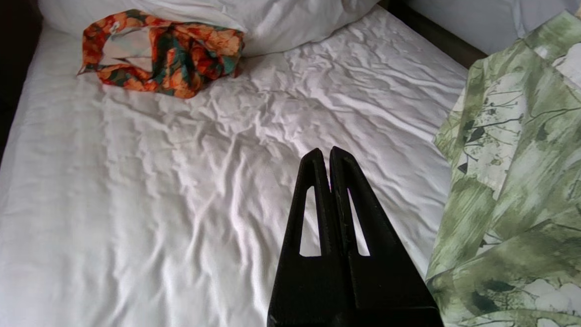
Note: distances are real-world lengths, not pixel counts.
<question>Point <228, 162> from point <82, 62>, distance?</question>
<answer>About 61 cm, straight-line.</answer>
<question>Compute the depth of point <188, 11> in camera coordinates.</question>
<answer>It's roughly 88 cm from the lens.</answer>
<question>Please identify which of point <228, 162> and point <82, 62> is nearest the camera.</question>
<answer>Looks like point <228, 162>.</answer>
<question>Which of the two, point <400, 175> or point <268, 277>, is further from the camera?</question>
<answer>Point <400, 175>.</answer>
